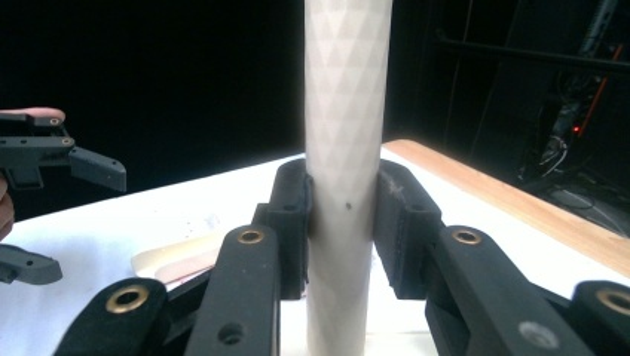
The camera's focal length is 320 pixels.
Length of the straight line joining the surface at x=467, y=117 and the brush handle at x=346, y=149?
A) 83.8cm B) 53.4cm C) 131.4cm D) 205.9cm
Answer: C)
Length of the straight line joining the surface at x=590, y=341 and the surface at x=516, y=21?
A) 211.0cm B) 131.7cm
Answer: B)
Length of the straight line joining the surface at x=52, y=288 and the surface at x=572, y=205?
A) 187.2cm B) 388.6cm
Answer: A)
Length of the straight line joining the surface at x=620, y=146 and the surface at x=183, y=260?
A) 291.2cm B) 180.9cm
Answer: B)
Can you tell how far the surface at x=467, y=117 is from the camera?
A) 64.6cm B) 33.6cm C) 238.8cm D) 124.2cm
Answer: D)
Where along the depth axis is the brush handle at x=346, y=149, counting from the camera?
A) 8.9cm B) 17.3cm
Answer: A)
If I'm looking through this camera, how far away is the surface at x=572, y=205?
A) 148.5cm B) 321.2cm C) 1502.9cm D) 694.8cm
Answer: A)
